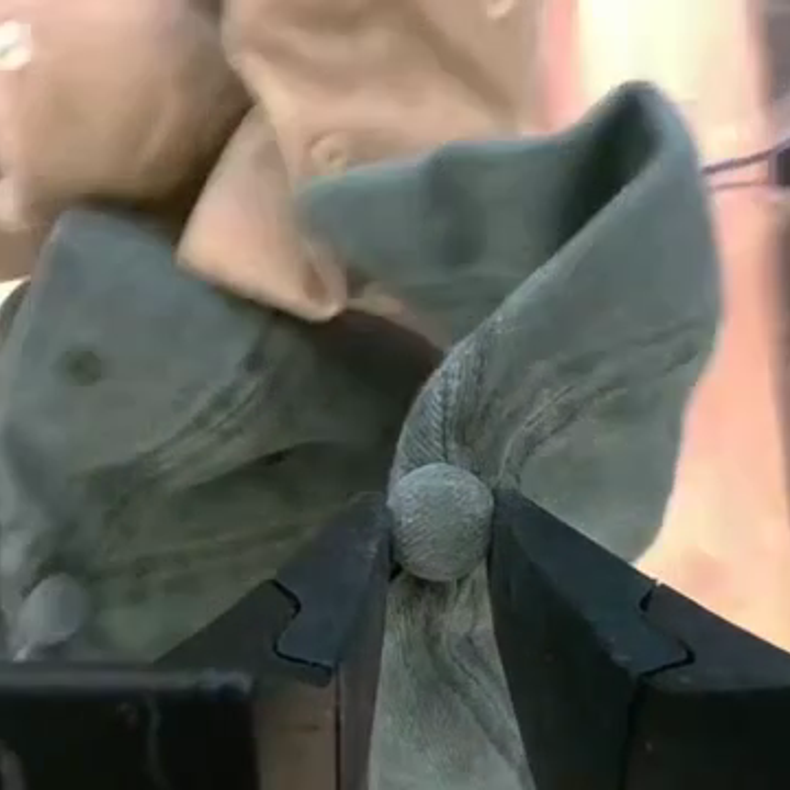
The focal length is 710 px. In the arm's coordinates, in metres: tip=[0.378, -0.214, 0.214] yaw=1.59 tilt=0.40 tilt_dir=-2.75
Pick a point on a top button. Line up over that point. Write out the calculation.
Top button: at (439, 523)
Where the gripper would land: (418, 526)
Offset right in the image ≈ 0.004 m
Offset up in the image ≈ 0.003 m
Image right, in the arm's axes = (cos(yaw), sin(yaw)) = (cos(1.59), sin(1.59)) = (-0.019, 1.000)
Image up, in the arm's axes = (-sin(yaw), cos(yaw)) = (-1.000, -0.019)
Move = offset right × image right + offset up × image up = 0.004 × (-0.019, 1.000) + 0.003 × (-1.000, -0.019) = (-0.003, 0.004) m
New position = tip + move = (0.378, -0.214) + (-0.003, 0.004) = (0.375, -0.210) m
Length of the move = √((-0.003)² + 0.004²) = 0.005 m
Already lined up (within 0.02 m)? 0.005 < 0.02, so yes
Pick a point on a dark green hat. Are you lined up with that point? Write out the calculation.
Dark green hat: at (567, 330)
Where the gripper would land: (418, 526)
Offset right in the image ≈ 0.023 m
Offset up in the image ≈ 0.030 m
Image right, in the arm's axes = (cos(yaw), sin(yaw)) = (cos(1.59), sin(1.59)) = (-0.019, 1.000)
Image up, in the arm's axes = (-sin(yaw), cos(yaw)) = (-1.000, -0.019)
Move = offset right × image right + offset up × image up = 0.023 × (-0.019, 1.000) + 0.030 × (-1.000, -0.019) = (-0.030, 0.022) m
New position = tip + move = (0.378, -0.214) + (-0.030, 0.022) = (0.348, -0.192) m
Length of the move = √((-0.030)² + 0.022²) = 0.037 m
Lined up (within 0.02 m)? 0.037 ≥ 0.02, so no
